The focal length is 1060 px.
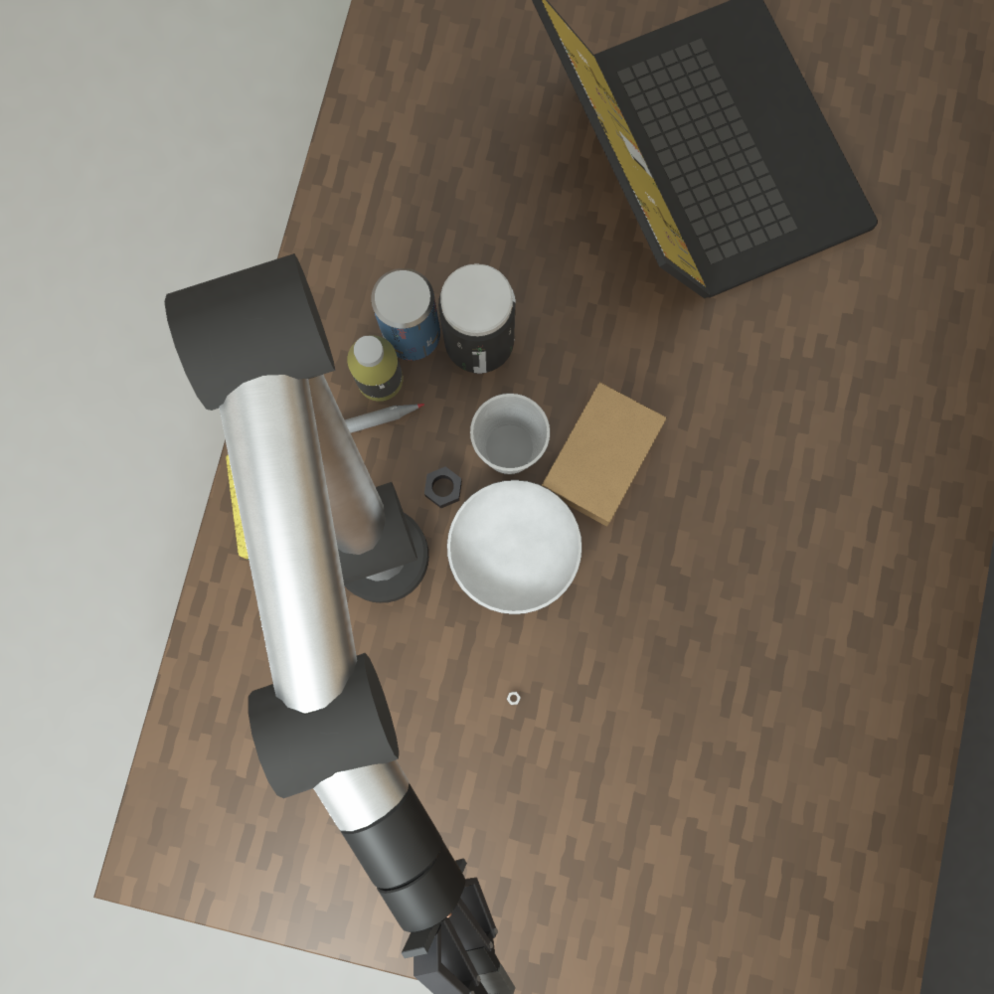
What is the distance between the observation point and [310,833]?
1.13 m

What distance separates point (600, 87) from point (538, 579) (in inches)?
21.74

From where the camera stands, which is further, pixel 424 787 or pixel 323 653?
pixel 424 787

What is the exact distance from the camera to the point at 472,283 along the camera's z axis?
3.555 feet

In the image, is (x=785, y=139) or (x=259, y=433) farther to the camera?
(x=785, y=139)

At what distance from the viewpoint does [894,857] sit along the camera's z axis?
1.12m

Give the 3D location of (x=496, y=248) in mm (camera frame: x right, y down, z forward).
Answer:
(-1, -290, 1241)

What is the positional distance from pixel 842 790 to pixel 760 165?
28.11 inches

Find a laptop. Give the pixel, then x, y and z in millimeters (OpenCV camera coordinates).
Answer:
(716, 144), at (258, -415, 1249)

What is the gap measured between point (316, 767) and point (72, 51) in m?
1.80

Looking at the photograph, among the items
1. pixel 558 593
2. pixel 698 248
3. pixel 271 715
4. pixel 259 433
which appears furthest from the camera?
pixel 698 248

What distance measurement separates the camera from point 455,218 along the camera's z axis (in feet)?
4.09

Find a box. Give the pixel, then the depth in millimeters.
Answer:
(603, 453), 1165 millimeters

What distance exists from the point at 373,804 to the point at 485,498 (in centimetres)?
48.1

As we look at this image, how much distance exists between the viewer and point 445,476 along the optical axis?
118.2cm

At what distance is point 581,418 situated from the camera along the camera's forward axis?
1172 millimetres

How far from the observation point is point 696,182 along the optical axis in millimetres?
1240

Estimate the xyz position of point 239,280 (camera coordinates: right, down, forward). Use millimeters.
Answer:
(-161, -135, 663)

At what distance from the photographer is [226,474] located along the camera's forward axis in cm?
119.7
